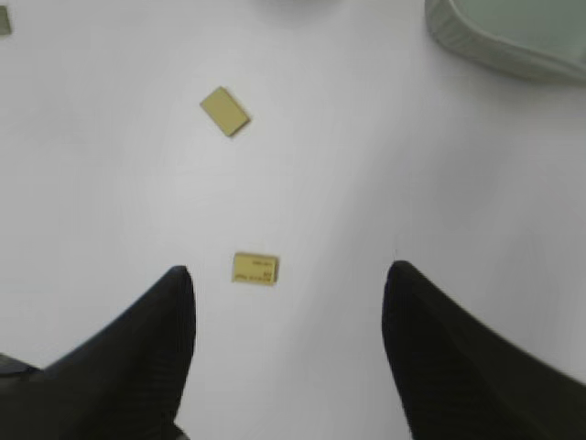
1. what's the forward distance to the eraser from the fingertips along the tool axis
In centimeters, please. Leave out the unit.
18.8
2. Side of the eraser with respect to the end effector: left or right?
left
